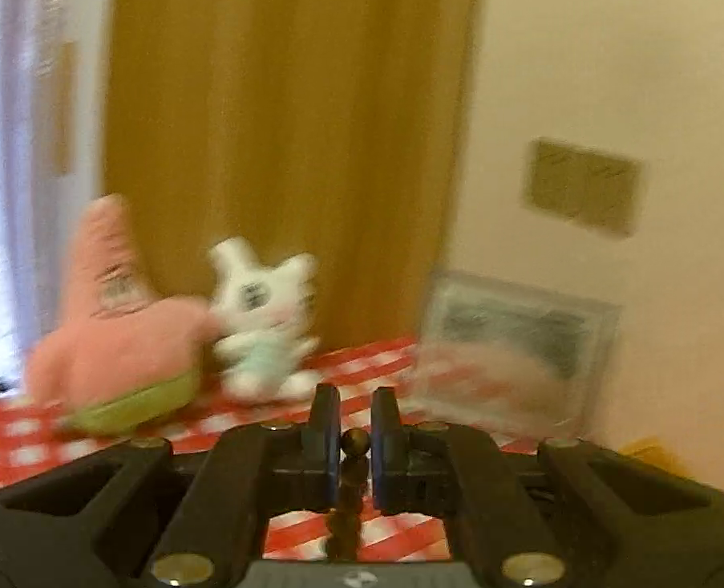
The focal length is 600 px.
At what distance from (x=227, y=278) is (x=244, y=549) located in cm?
64.0

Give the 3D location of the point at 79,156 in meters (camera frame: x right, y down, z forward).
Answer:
(-0.415, -0.196, 0.794)

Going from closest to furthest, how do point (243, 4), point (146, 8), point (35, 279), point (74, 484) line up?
point (74, 484) → point (146, 8) → point (243, 4) → point (35, 279)

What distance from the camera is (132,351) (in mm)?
564

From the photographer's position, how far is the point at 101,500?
0.073 m

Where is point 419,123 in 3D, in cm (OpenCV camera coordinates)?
(8.1, -23.8, 81.0)

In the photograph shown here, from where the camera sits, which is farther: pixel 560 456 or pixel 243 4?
pixel 243 4

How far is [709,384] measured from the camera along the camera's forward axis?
0.568 meters

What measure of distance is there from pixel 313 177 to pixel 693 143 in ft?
1.511

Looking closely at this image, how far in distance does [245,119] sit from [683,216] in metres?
0.510

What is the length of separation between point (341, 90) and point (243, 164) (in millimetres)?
159

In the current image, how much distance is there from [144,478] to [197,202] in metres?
0.629

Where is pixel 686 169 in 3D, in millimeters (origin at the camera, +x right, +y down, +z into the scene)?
(352, -130, 571)

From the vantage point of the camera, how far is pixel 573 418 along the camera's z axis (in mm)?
647

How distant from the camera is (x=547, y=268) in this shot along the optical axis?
2.485 ft

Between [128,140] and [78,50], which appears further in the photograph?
[78,50]

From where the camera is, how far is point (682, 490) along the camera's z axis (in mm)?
76

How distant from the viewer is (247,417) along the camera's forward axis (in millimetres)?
678

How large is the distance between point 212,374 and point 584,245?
49.6cm

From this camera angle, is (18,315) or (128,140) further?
(18,315)

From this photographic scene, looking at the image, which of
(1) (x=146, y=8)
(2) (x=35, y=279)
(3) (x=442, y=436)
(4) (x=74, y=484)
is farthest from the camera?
(2) (x=35, y=279)

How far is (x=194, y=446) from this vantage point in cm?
61.3

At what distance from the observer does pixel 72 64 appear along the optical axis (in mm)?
814
